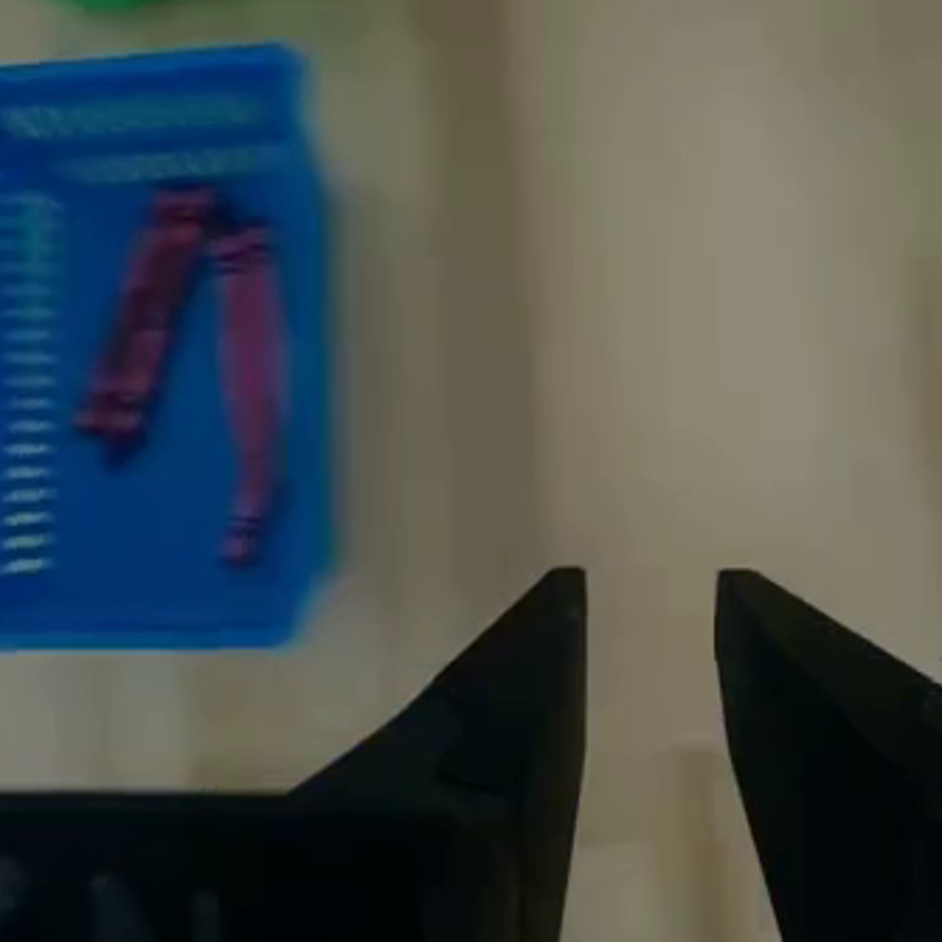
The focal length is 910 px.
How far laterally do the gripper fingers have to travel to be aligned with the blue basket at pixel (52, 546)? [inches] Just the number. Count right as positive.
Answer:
-6.8
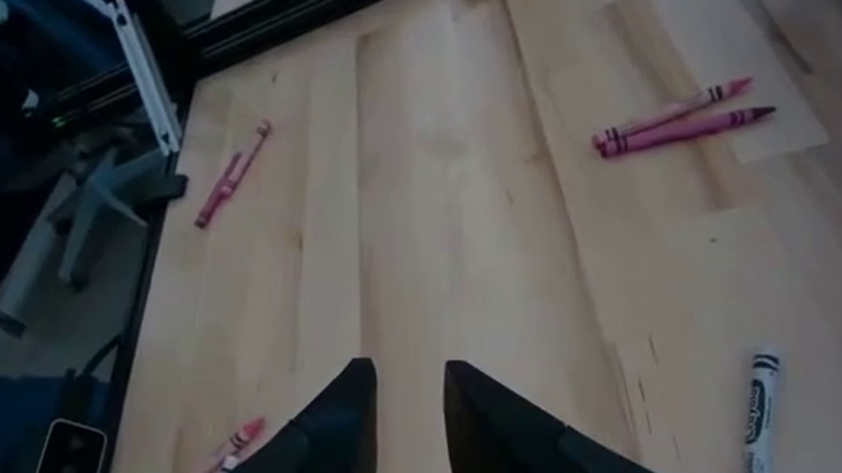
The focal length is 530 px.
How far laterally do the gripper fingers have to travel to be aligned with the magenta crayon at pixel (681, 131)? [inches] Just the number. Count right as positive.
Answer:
+7.0
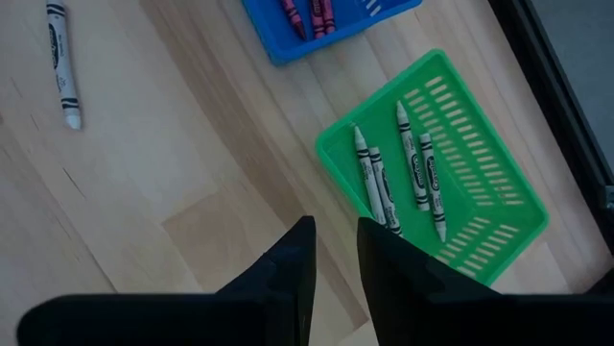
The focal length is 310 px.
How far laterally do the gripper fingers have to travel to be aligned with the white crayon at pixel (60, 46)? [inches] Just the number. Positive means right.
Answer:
-6.7
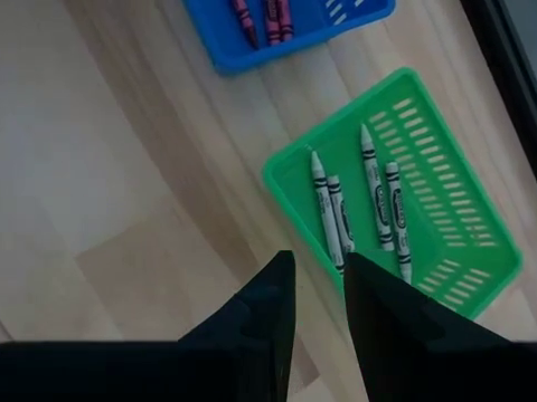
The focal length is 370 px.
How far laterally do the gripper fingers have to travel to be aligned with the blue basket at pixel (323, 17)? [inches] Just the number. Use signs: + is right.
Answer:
+0.6
